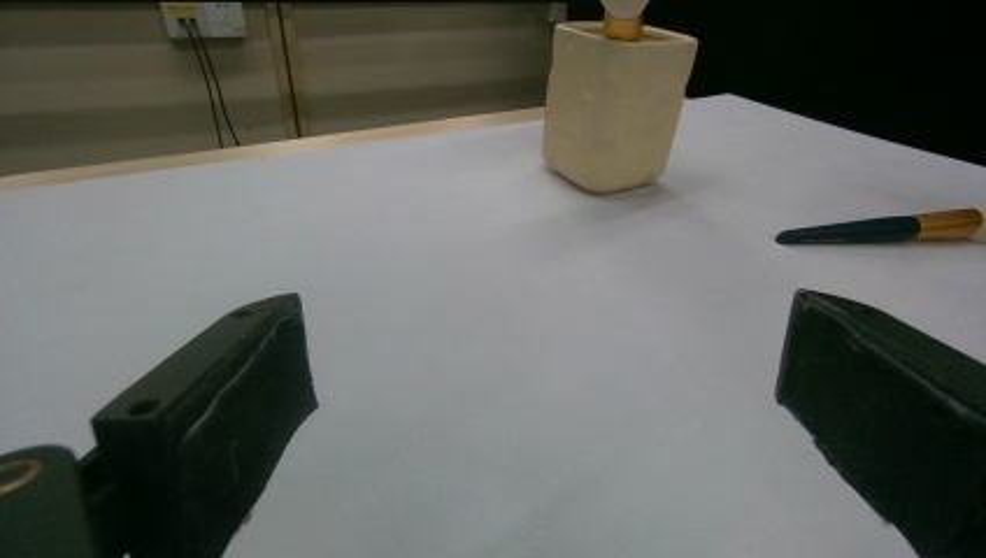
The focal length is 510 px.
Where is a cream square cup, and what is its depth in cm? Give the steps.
Position in the image: (617, 80)
Endpoints: (607, 191), (625, 43)
Size in the image = sqrt((625 - 607)^2 + (191 - 43)^2) = 149 px
True size ≈ 10.1 cm
Depth = focal length * true size / size in the image = 510 * 10.1 / 149 = 34.6 cm
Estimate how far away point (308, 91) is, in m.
1.412
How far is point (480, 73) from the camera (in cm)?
169.6
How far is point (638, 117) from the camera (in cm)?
34.9
